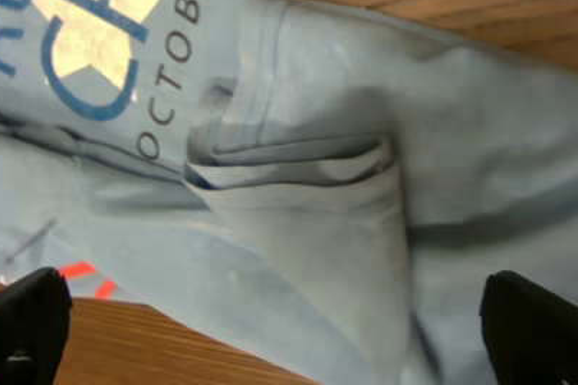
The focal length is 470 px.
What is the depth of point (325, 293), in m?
0.205
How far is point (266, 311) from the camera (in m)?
0.221
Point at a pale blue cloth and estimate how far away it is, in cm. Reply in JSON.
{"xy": [322, 161], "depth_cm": 19.2}
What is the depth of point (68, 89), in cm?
25.0
